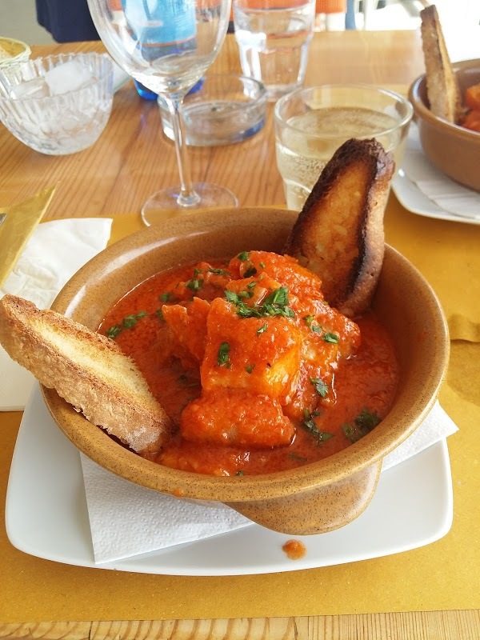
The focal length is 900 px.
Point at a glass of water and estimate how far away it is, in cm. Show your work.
Location: (331, 128)
Opposite edges: (277, 157), (403, 98)
Size in the image = √((403 - 277)² + (157 - 98)²) = 139 px
Real size ≈ 9.9 cm
Distance = focal length × real size / size in the image = 900 × 9.9 / 139 = 64.1 cm
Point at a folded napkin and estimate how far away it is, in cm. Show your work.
Location: (183, 518)
Opposite edges: (90, 527), (455, 428)
Size in the image = √((455 - 90)² + (527 - 428)²) = 378 px
Real size ≈ 17.0 cm
Distance = focal length × real size / size in the image = 900 × 17.0 / 378 = 40.5 cm
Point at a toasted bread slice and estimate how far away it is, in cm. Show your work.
Location: (346, 226)
Opposite edges: (334, 306), (358, 141)
Size in the image = √((358 - 334)² + (306 - 141)²) = 167 px
Real size ≈ 8.8 cm
Distance = focal length × real size / size in the image = 900 × 8.8 / 167 = 47.4 cm
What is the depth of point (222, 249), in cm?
52.5
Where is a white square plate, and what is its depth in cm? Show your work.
Location: (226, 554)
Opposite edges: (9, 502), (450, 525)
Size in the image = √((450 - 9)² + (525 - 502)²) = 442 px
Real size ≈ 19.8 cm
Distance = focal length × real size / size in the image = 900 × 19.8 / 442 = 40.3 cm
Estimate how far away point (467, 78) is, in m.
0.675
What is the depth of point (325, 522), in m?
0.380
